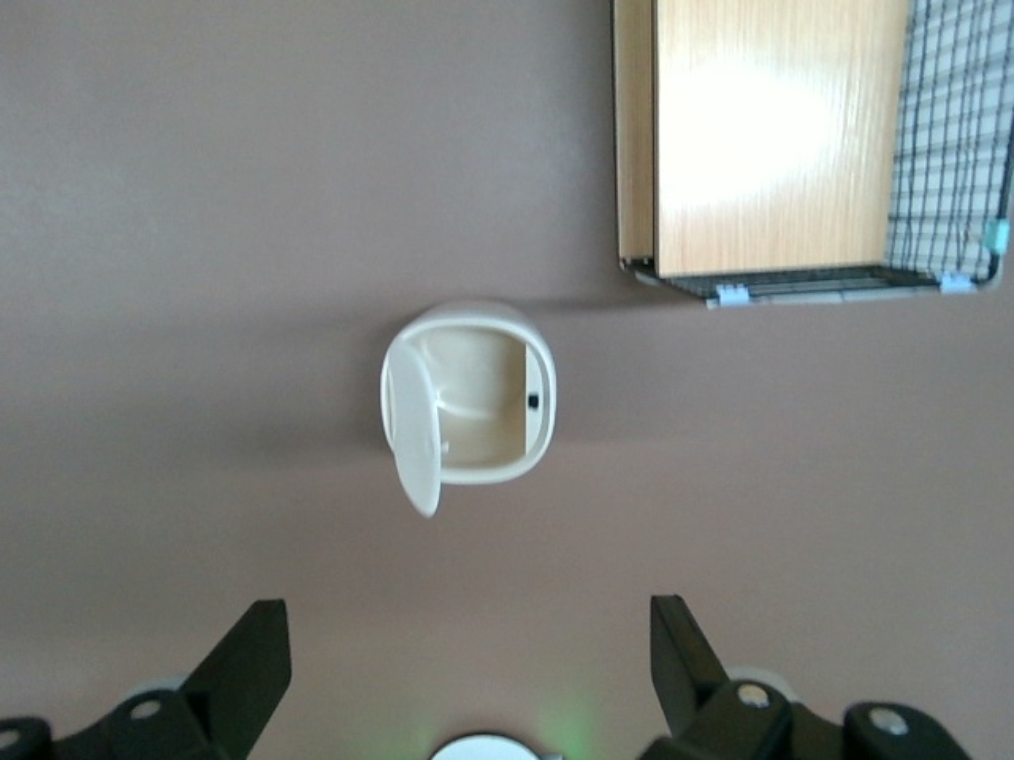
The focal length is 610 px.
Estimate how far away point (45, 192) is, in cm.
54.6
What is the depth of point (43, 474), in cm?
61.6
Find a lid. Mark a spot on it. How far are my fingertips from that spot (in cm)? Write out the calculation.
Where the fingertips would meet: at (475, 590), depth ≈ 15.5 cm
Lid: at (414, 396), depth ≈ 45.7 cm
Ahead = object depth - fingertip depth = 45.7 - 15.5 = 30.2 cm
Right of the fingertips ≈ -6.5 cm
Down from the fingertips ≈ -4.2 cm
Distance = sqrt(ahead^2 + right^2 + down^2) = sqrt(30.2^2 + (-6.5)^2 + (-4.2)^2) = 31.2 cm
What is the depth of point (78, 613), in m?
0.658
